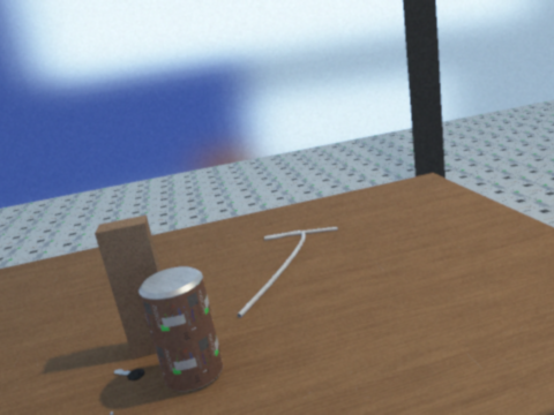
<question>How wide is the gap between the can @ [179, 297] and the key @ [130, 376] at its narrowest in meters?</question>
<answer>Roughly 0.030 m</answer>
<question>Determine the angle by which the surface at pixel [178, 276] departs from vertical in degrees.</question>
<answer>Roughly 90 degrees</answer>
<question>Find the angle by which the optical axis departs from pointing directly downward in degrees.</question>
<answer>Roughly 71 degrees</answer>
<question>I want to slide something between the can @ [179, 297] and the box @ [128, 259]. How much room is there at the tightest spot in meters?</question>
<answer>Roughly 0.034 m</answer>
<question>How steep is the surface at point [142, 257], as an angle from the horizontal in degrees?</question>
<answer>Roughly 90 degrees</answer>
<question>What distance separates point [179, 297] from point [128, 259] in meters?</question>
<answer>Roughly 0.112 m</answer>
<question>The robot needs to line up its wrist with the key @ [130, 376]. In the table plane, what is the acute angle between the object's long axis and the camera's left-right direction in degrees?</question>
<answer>Roughly 24 degrees</answer>
